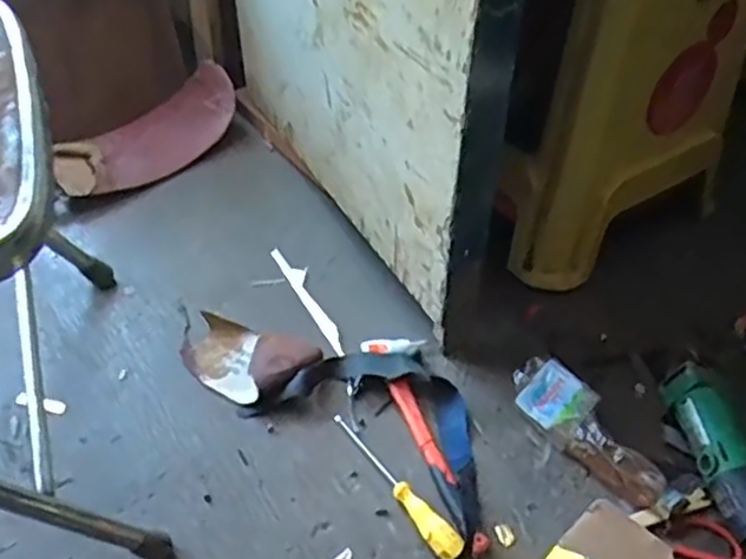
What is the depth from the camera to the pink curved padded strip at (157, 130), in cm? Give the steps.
Edge pixels: (59, 187), (234, 91)
Physical size across the view ≈ 31.3 cm
Apparent size = √((234 − 59)² + (187 − 91)²) = 200 px
Focal length ≈ 760 px
Distance = focal length × physical size ÷ apparent size = 760 × 31.3 ÷ 200 = 118.9 cm
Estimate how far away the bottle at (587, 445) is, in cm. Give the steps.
Edge pixels: (523, 365), (673, 510)
Physical size across the view ≈ 23.4 cm
Apparent size = √((673 − 523)² + (510 − 365)²) = 209 px
Distance = focal length × physical size ÷ apparent size = 760 × 23.4 ÷ 209 = 85.1 cm
